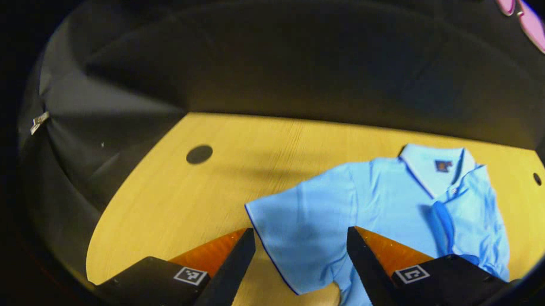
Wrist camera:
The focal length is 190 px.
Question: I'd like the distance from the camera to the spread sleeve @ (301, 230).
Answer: ~220mm

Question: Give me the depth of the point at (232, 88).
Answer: ~333mm

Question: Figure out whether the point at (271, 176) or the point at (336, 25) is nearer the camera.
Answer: the point at (336, 25)

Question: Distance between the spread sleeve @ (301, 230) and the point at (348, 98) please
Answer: ~241mm

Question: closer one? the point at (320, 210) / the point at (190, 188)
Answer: the point at (320, 210)

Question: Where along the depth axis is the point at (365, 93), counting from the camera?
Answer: ~262mm

